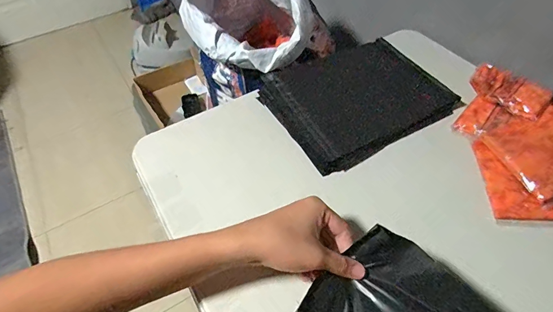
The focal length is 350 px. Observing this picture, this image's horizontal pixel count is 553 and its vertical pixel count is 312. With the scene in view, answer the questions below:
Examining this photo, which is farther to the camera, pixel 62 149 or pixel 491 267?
pixel 62 149

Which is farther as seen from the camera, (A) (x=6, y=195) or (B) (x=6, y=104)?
(B) (x=6, y=104)

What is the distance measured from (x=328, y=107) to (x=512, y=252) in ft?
1.058

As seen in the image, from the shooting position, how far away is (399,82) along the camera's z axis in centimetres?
57.6

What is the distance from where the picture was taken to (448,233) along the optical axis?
50.2 centimetres

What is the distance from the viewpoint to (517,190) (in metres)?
0.448

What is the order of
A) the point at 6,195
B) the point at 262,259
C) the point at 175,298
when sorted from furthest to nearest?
the point at 6,195 → the point at 175,298 → the point at 262,259

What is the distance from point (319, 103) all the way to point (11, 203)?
1539 mm

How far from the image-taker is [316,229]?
1.216 feet

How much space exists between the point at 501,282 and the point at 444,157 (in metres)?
0.180

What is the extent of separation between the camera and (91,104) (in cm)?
177.5

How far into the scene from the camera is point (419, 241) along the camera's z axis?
0.507m

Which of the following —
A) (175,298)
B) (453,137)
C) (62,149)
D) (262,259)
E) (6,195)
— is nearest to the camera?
(262,259)

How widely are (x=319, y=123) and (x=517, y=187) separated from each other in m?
0.273

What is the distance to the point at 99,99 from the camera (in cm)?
178.7

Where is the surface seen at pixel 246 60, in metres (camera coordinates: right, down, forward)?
(-0.052, -0.167, 0.623)

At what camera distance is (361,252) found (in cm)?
38.3

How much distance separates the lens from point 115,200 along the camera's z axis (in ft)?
4.612

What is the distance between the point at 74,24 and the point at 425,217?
2.700m

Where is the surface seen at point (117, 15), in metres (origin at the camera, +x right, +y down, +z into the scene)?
(-1.103, -0.974, 2.457)

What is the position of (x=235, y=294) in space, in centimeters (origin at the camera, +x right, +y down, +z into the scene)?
(-4.5, 14.9, 38.1)

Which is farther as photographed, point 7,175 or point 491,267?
point 7,175

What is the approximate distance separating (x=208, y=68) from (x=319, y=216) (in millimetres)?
470
